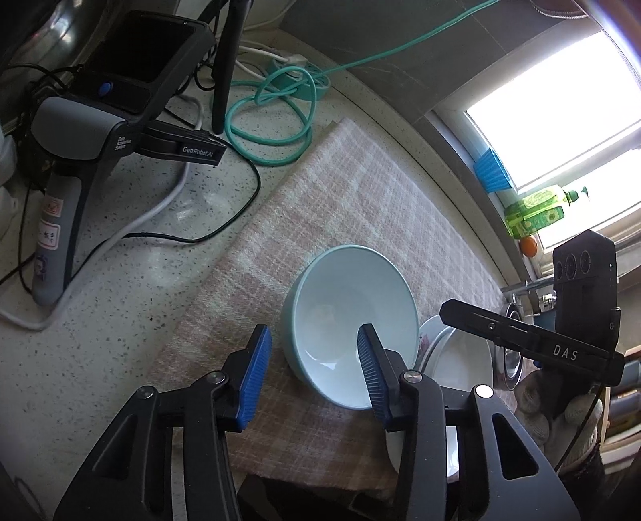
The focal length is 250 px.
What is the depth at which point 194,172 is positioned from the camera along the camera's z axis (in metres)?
0.211

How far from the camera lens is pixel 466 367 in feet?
0.839

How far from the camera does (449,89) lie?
12.91 inches

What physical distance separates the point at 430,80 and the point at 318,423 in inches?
21.79

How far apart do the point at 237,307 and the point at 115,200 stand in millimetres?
153

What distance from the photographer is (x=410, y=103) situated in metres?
0.390

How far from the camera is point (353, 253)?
0.561 ft

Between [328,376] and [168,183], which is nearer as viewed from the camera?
[328,376]

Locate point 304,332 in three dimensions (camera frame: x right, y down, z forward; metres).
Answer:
(-0.009, 0.049, 0.178)

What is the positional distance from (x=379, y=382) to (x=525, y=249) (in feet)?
2.534

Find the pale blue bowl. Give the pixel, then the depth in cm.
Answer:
(353,321), 19.6 cm

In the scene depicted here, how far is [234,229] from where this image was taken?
8.59 inches

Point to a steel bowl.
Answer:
(511, 353)

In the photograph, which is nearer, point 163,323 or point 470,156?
point 163,323

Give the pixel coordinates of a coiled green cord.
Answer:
(269, 120)

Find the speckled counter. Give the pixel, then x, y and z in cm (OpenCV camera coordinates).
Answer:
(120, 301), at (-15.4, 2.7, 14.7)

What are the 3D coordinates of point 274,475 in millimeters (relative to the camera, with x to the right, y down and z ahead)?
(-34, 168, 143)

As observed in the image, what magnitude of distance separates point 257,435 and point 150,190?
8.95 inches

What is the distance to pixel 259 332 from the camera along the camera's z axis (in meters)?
0.110

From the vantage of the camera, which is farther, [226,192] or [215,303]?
[226,192]

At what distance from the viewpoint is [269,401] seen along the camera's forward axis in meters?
0.164
